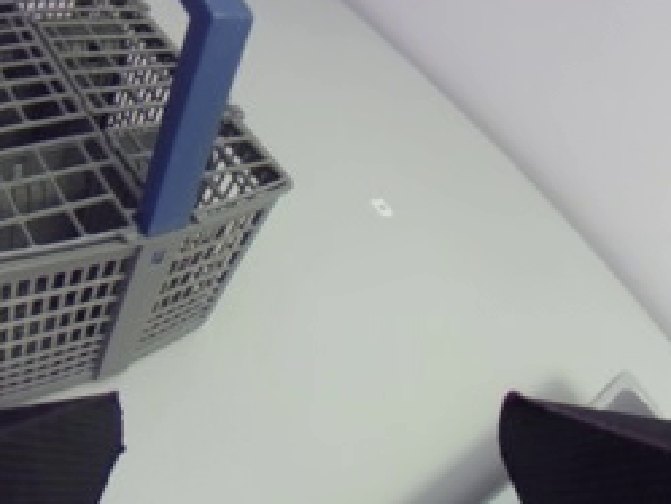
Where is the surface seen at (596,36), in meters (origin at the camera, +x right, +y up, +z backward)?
(0.291, 0.238, -0.607)

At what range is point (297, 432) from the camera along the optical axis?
331mm

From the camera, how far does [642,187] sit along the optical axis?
0.62 meters

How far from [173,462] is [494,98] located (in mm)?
586

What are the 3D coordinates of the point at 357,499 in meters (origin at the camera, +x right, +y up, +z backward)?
(0.012, -0.137, -0.319)

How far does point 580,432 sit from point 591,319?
0.53 meters

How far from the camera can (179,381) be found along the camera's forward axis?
31.8 centimetres

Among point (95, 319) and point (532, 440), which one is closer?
point (532, 440)

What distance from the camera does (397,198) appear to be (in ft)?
1.75

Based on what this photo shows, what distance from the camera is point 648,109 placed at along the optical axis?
23.28 inches

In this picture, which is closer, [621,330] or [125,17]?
[125,17]

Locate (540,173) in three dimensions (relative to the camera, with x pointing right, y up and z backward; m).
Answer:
(0.244, 0.093, -0.700)

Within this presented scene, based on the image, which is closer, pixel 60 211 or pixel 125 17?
pixel 60 211

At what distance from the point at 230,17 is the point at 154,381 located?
20.9 cm

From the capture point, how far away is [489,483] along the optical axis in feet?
1.21

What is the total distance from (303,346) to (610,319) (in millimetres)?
359

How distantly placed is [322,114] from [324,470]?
351mm

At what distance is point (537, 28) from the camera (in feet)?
2.14

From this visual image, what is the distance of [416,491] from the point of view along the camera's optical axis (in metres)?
0.34

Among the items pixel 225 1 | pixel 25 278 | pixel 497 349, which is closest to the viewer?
pixel 225 1

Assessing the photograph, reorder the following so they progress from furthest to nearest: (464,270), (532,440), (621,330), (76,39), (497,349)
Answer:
1. (621,330)
2. (464,270)
3. (497,349)
4. (76,39)
5. (532,440)

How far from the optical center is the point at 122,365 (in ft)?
0.95

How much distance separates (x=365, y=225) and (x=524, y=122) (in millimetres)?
320
